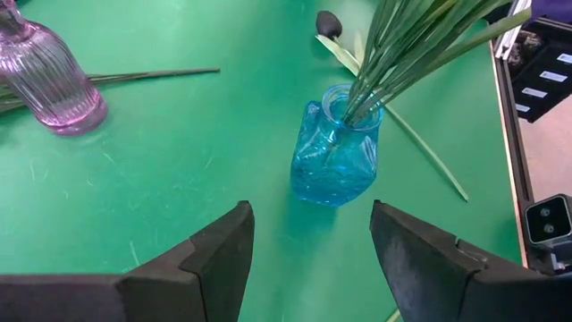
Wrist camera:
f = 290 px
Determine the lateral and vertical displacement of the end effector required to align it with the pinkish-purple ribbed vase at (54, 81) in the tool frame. Go 22.9cm left and 3.6cm up.
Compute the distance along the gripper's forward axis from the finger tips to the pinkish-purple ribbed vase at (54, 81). 17.8cm from the fingertips.
